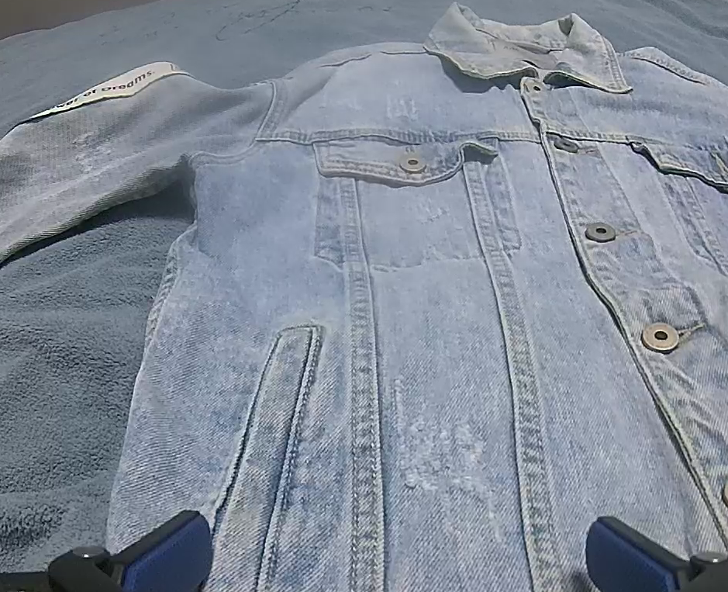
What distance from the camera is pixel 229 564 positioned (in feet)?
0.523

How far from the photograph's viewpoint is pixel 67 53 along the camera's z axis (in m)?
0.722

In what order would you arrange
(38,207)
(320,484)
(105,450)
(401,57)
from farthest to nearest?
(401,57) → (38,207) → (105,450) → (320,484)

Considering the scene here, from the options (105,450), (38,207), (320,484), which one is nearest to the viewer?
(320,484)

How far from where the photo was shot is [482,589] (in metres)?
0.152

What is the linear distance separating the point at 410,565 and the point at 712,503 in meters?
0.107

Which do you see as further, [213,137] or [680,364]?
[213,137]

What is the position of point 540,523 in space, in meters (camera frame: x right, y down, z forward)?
(0.056, 0.071, 0.168)

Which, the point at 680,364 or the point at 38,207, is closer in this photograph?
the point at 680,364

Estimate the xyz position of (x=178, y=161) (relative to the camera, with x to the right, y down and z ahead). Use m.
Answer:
(-0.111, -0.082, 0.331)

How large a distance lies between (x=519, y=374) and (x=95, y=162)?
1.134 ft

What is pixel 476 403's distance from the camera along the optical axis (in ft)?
0.681

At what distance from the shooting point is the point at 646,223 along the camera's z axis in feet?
1.074

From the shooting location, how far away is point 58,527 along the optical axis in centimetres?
19.8

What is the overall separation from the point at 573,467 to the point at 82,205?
0.323 meters

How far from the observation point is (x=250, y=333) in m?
0.258

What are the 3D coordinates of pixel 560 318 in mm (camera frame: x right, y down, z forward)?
(90, 9, 256)

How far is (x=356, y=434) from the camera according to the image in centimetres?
19.9

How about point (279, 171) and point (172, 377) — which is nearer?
point (172, 377)

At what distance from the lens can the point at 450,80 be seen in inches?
18.99

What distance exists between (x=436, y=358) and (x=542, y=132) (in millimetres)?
249

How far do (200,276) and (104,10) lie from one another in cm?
196.1
